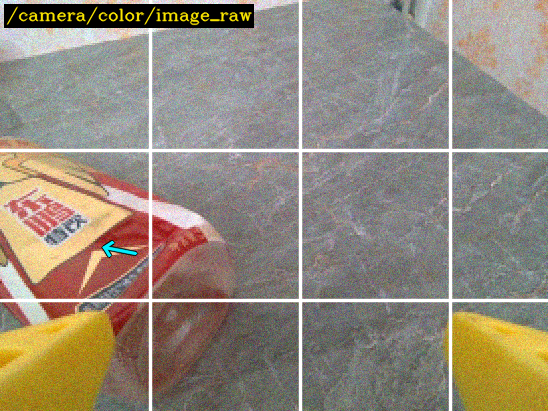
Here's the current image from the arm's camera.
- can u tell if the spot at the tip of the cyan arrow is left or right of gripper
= left
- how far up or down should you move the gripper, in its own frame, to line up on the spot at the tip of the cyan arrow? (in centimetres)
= up: 0.5
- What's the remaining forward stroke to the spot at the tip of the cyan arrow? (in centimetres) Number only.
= 3.2
